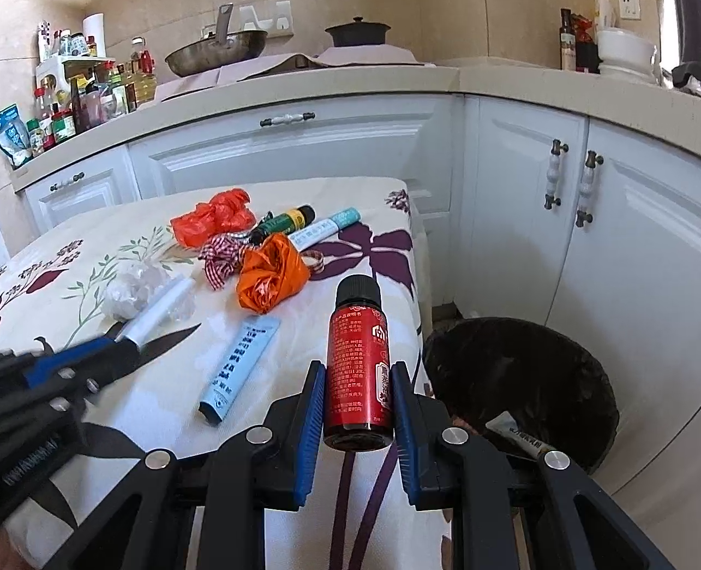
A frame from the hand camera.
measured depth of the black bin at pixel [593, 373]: 0.349 m
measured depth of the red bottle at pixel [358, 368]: 0.111 m
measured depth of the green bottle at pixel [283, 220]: 0.302 m
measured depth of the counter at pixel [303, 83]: 0.608 m
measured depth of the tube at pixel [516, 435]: 0.404 m
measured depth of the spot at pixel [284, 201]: 0.409 m
